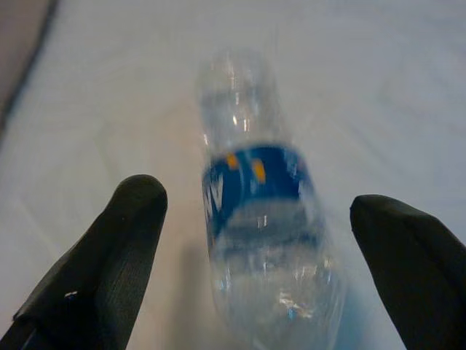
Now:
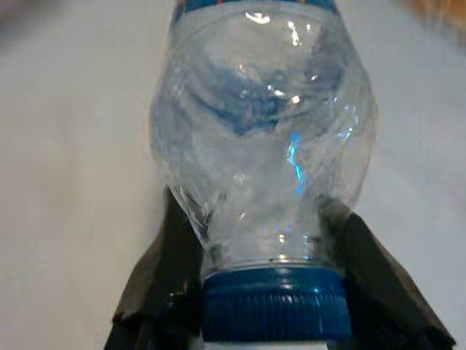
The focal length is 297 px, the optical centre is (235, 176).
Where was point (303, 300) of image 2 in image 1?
out of view
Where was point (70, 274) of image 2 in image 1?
[152, 316]
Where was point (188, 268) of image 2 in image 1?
on the gripper
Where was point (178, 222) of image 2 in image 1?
on the gripper
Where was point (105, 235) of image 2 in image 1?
[174, 268]
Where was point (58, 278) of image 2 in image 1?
[143, 322]
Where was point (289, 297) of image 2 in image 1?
out of view
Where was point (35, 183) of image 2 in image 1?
hidden
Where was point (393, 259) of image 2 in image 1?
on the gripper
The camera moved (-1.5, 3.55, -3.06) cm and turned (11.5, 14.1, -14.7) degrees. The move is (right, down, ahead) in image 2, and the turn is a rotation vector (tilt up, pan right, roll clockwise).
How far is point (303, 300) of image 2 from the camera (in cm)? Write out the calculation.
In image 1: out of view, so can't triangulate
Depth by eye ≈ 5.8 cm
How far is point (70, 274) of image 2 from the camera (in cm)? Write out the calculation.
In image 1: (152, 316)
Lens distortion: small
With the camera's turn undone = (152, 316) rotated by (-11.5, -14.1, 14.7) degrees = (-5, 378)
Disparity in y = 378 − 274 = 104 px
Pixels from centre = 378 − 176 = 202 px
Depth = (focal length × move down − pixels from centre × move ahead) ÷ disparity = (297 × 3.55 − 202 × (-3.06)) ÷ 104 = (1054.35 − (-618.12)) ÷ 104 = 1672.47 ÷ 104 = 16.1 cm
